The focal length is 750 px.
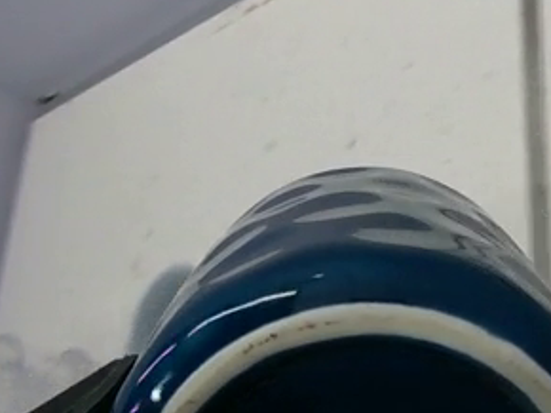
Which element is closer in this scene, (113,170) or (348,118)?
(348,118)

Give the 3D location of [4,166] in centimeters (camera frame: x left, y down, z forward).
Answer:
(33.3, -4.8, 98.2)

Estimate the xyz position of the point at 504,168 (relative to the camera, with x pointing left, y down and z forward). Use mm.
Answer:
(-130, -22, 414)

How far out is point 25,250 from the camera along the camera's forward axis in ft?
2.886

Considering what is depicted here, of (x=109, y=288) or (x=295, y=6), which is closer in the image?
(x=295, y=6)

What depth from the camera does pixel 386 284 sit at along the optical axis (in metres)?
0.088

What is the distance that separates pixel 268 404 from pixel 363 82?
1.493 ft

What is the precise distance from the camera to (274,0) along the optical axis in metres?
0.647

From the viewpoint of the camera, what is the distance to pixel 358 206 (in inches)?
4.65

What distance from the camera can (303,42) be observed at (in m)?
0.596

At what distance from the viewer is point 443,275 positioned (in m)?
0.089

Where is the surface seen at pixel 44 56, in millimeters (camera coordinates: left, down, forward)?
(259, -169, 904)

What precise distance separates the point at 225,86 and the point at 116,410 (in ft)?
1.905

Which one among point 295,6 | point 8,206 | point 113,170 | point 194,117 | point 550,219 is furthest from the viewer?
point 8,206

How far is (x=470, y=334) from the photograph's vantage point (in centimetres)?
8.5

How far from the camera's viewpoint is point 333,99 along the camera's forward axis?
54.8cm

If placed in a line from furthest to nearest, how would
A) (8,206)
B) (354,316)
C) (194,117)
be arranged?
1. (8,206)
2. (194,117)
3. (354,316)

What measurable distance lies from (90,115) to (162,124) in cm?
16.2

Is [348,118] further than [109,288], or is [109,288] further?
[109,288]

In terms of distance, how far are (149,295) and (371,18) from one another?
0.966ft

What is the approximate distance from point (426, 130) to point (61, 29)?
513 millimetres

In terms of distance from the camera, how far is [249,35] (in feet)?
2.165

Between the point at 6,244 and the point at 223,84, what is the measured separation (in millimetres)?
414
